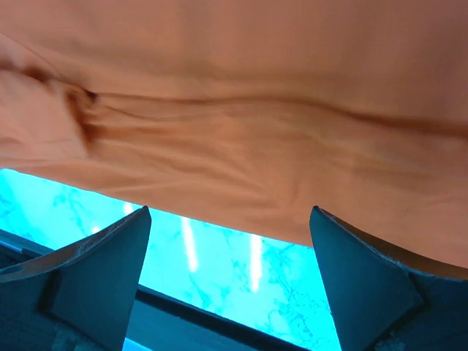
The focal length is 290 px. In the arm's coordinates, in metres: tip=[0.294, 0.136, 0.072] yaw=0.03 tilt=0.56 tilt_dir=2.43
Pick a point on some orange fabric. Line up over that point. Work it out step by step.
Orange fabric: pixel (239, 115)
Going straight down, the gripper lands at: (267, 165)
Error right in the image: about -0.021 m
Error up in the image: about 0.034 m
Image right, in the arm's axes = (cos(yaw), sin(yaw)) = (cos(0.03), sin(0.03)) = (1.000, 0.030)
Image up, in the arm's axes = (-sin(yaw), cos(yaw)) = (-0.030, 1.000)
Move = error right * image right + error up * image up = -0.021 * (1.000, 0.030) + 0.034 * (-0.030, 1.000) = (-0.022, 0.033) m
Goal = tip + move = (0.294, 0.136) + (-0.022, 0.033) = (0.272, 0.169) m
Distance to move = sqrt((-0.022)^2 + 0.033^2) = 0.040 m
Lined up before the move (within 0.02 m)? 0.040 >= 0.02, so no
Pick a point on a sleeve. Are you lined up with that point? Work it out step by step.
Sleeve: pixel (41, 131)
Going straight down, the gripper lands at: (267, 165)
Error right in the image: about -0.197 m
Error up in the image: about 0.006 m
Image right, in the arm's axes = (cos(yaw), sin(yaw)) = (cos(0.03), sin(0.03)) = (1.000, 0.030)
Image up, in the arm's axes = (-sin(yaw), cos(yaw)) = (-0.030, 1.000)
Move = error right * image right + error up * image up = -0.197 * (1.000, 0.030) + 0.006 * (-0.030, 1.000) = (-0.197, 0.000) m
Goal = tip + move = (0.294, 0.136) + (-0.197, 0.000) = (0.097, 0.136) m
Distance to move = sqrt((-0.197)^2 + 0.000^2) = 0.197 m
Lined up (within 0.02 m)? 0.197 >= 0.02, so no
